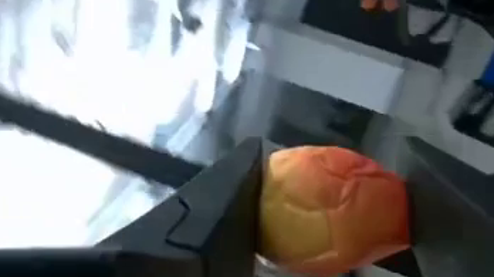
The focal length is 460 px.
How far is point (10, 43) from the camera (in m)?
3.149
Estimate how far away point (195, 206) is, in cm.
6.9
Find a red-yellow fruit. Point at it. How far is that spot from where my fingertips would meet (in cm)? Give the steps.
Where the fingertips would meet: pixel (328, 154), depth ≈ 10.9 cm
Red-yellow fruit: pixel (332, 209), depth ≈ 9.1 cm
Ahead = object depth - fingertip depth = 9.1 - 10.9 = -1.8 cm
Right of the fingertips ≈ -0.1 cm
Down from the fingertips ≈ 0.8 cm
Total distance = sqrt(ahead^2 + right^2 + down^2) = sqrt((-1.8)^2 + (-0.1)^2 + 0.8^2) = 2.0 cm
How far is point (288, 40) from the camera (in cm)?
503.7
